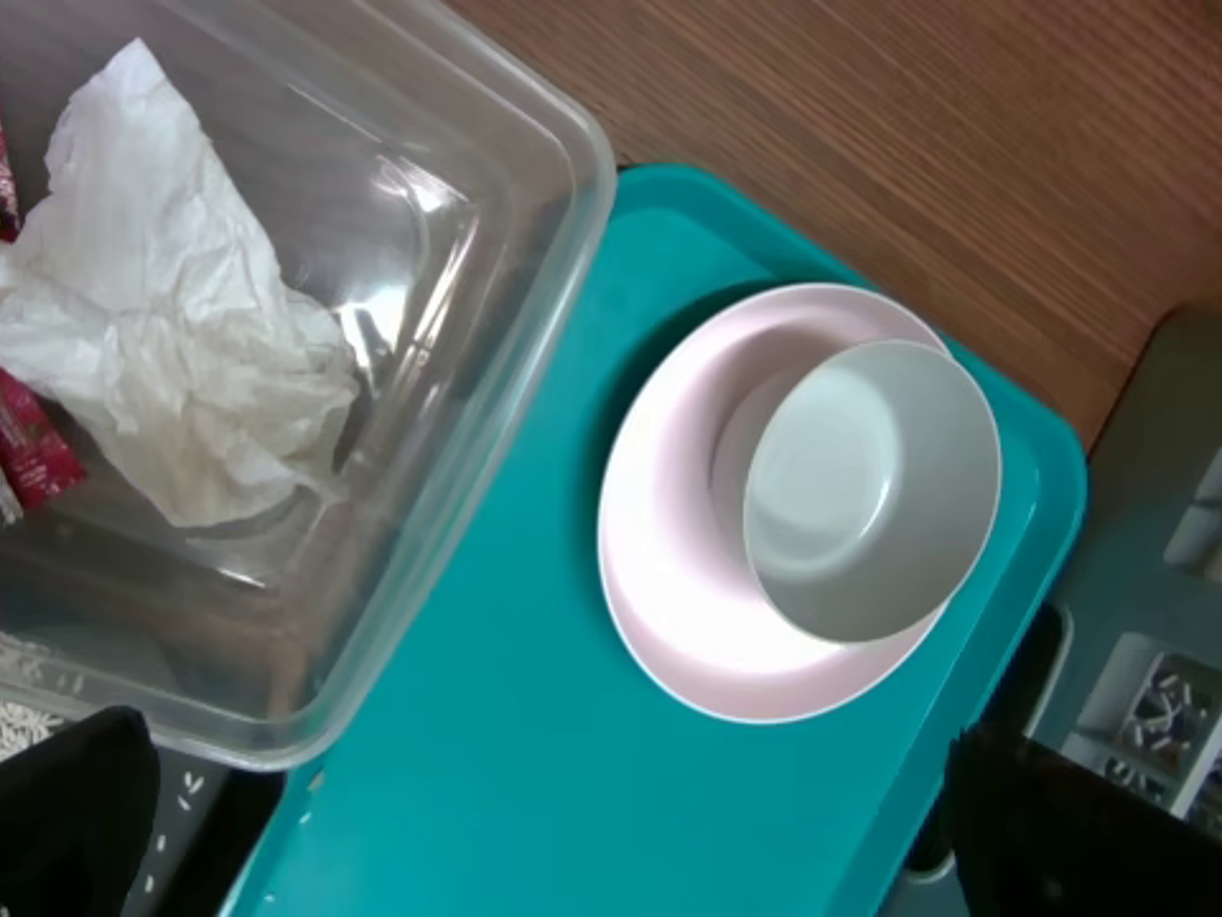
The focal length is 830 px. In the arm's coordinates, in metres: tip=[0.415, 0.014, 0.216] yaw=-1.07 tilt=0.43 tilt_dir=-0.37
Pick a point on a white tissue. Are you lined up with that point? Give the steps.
White tissue: at (136, 309)
Spot straight below the gripper: (350, 447)
Gap right in the picture ≈ -0.063 m
Gap up in the picture ≈ 0.049 m
Picture right, in the arm's axes = (cos(yaw), sin(yaw)) = (cos(-1.07), sin(-1.07)) = (0.480, -0.877)
Picture up, in the arm's axes = (-sin(yaw), cos(yaw)) = (0.877, 0.480)
Move = gap right * picture right + gap up * picture up = -0.063 * (0.480, -0.877) + 0.049 * (0.877, 0.480) = (0.013, 0.079) m
Target = tip + move = (0.415, 0.014) + (0.013, 0.079) = (0.428, 0.093) m
Length of the move = sqrt(0.013^2 + 0.079^2) = 0.080 m
Lined up (within 0.02 m)? 0.080 >= 0.02, so no
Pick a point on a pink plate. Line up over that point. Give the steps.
Pink plate: at (714, 645)
Spot straight below the gripper: (350, 447)
Gap right in the picture ≈ 0.150 m
Gap up in the picture ≈ -0.093 m
Picture right, in the arm's axes = (cos(yaw), sin(yaw)) = (cos(-1.07), sin(-1.07)) = (0.480, -0.877)
Picture up, in the arm's axes = (-sin(yaw), cos(yaw)) = (0.877, 0.480)
Move = gap right * picture right + gap up * picture up = 0.150 * (0.480, -0.877) + (-0.093) * (0.877, 0.480) = (-0.010, -0.176) m
Target = tip + move = (0.415, 0.014) + (-0.010, -0.176) = (0.405, -0.162) m
Length of the move = sqrt((-0.010)^2 + (-0.176)^2) = 0.176 m
Lined up already (within 0.02 m)? 0.176 >= 0.02, so no
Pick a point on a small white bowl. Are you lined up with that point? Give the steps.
Small white bowl: at (871, 482)
Spot straight below the gripper: (350, 447)
Gap right in the picture ≈ 0.226 m
Gap up in the picture ≈ -0.026 m
Picture right, in the arm's axes = (cos(yaw), sin(yaw)) = (cos(-1.07), sin(-1.07)) = (0.480, -0.877)
Picture up, in the arm's axes = (-sin(yaw), cos(yaw)) = (0.877, 0.480)
Move = gap right * picture right + gap up * picture up = 0.226 * (0.480, -0.877) + (-0.026) * (0.877, 0.480) = (0.086, -0.211) m
Target = tip + move = (0.415, 0.014) + (0.086, -0.211) = (0.501, -0.197) m
Length of the move = sqrt(0.086^2 + (-0.211)^2) = 0.228 m
Lined up (within 0.02 m)? 0.228 >= 0.02, so no
